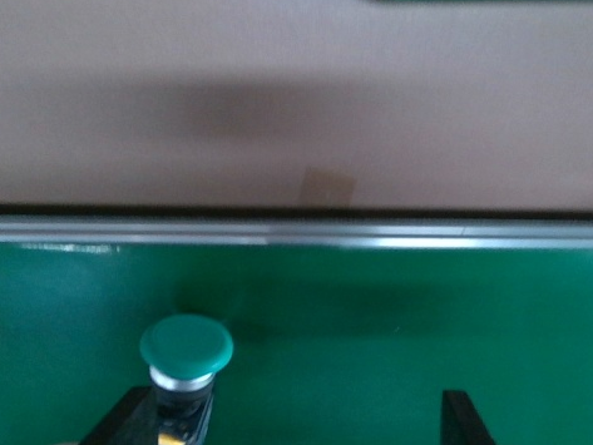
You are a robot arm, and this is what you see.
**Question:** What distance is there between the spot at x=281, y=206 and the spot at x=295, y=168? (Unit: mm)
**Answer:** I'd say 24 millimeters.

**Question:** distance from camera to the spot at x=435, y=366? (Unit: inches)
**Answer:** The depth is 9.2 inches.

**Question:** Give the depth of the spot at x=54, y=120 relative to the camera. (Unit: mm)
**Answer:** About 268 millimeters from the camera.

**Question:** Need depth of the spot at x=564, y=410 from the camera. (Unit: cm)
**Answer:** Estimated at 24.1 centimeters.

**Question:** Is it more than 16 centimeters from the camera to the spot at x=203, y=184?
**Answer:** Yep

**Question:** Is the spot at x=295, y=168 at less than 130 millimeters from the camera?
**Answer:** Nope

